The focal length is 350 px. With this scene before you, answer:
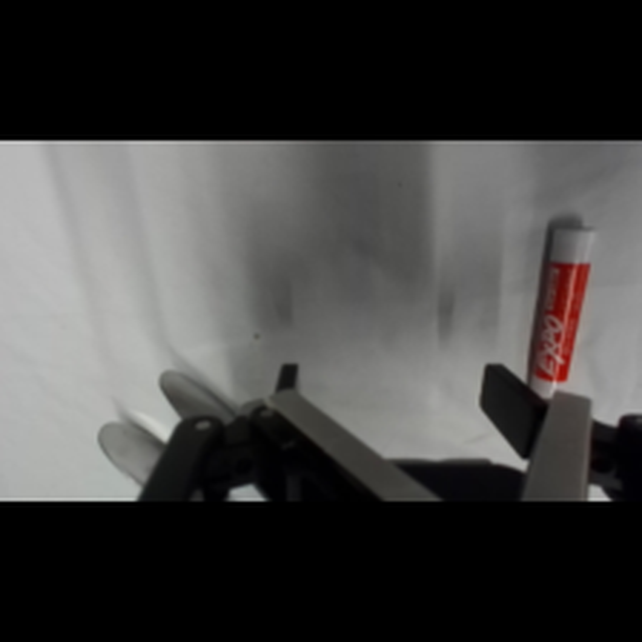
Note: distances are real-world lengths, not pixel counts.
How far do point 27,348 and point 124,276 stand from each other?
79 millimetres

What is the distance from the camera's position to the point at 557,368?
19.1cm

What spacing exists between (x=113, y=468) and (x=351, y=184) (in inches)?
9.31

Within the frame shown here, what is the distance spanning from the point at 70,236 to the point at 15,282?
0.044 m

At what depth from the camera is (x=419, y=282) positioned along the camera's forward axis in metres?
0.194

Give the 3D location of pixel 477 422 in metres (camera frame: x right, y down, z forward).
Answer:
(0.098, 0.062, 0.219)

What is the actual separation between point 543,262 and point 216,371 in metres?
0.197

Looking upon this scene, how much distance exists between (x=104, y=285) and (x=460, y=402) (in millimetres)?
221

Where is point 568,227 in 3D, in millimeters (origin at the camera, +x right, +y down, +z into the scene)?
(131, -52, 184)

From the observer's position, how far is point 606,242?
186 millimetres

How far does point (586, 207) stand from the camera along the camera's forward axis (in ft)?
0.596

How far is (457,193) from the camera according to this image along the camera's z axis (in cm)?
18.0

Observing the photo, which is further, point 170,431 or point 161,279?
point 170,431

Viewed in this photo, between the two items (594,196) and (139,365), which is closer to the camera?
(594,196)

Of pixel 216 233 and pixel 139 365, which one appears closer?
pixel 216 233

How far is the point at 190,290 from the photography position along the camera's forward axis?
0.197 m

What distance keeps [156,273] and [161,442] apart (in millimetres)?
112

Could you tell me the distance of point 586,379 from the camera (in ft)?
0.687

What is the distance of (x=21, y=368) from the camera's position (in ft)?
0.696

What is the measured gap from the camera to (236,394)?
21.6 centimetres

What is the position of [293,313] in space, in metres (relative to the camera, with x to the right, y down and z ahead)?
(-0.016, -0.007, 0.200)
